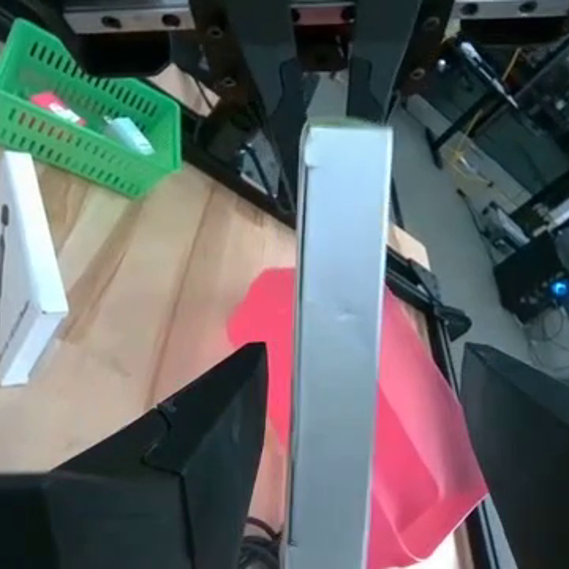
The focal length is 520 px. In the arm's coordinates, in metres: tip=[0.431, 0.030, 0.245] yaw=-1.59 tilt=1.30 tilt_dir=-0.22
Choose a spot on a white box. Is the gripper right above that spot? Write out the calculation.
White box: at (24, 290)
Where the gripper would land: below the image
Error right in the image ≈ -0.081 m
Error up in the image ≈ 0.134 m
Image right, in the arm's axes = (cos(yaw), sin(yaw)) = (cos(-1.59), sin(-1.59)) = (-0.019, -1.000)
Image up, in the arm's axes = (-sin(yaw), cos(yaw)) = (1.000, -0.019)
Move = error right × image right + error up × image up = -0.081 × (-0.019, -1.000) + 0.134 × (1.000, -0.019) = (0.136, 0.078) m
New position = tip + move = (0.431, 0.030) + (0.136, 0.078) = (0.567, 0.108) m
Length of the move = √(0.136² + 0.078²) = 0.157 m
Lined up (within 0.02 m)? 0.157 ≥ 0.02, so no
